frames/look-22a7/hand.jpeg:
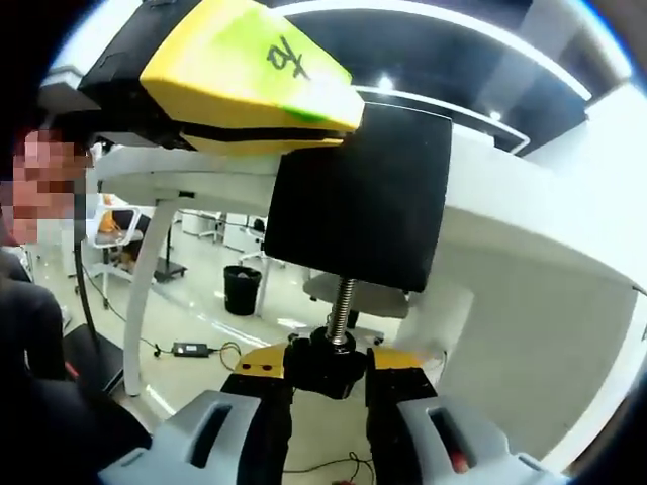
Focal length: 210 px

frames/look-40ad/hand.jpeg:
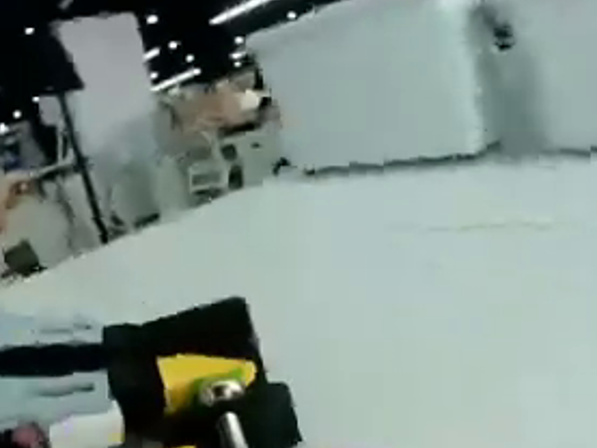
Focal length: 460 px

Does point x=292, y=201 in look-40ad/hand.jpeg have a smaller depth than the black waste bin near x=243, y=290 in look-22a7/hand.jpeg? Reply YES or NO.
YES
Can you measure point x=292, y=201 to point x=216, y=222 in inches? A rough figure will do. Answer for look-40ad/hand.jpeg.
5
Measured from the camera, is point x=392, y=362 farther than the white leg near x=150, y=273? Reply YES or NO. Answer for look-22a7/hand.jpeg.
NO
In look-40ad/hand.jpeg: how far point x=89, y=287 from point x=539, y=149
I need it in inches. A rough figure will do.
27
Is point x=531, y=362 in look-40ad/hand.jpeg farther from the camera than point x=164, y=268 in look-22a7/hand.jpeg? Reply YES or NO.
NO
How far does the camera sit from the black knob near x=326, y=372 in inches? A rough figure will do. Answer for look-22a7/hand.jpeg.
3
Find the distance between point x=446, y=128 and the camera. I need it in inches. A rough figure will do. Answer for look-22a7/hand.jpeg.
2
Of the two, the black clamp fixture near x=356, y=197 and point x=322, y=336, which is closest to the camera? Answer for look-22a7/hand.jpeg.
black clamp fixture near x=356, y=197
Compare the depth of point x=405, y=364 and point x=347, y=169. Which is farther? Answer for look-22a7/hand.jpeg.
point x=405, y=364
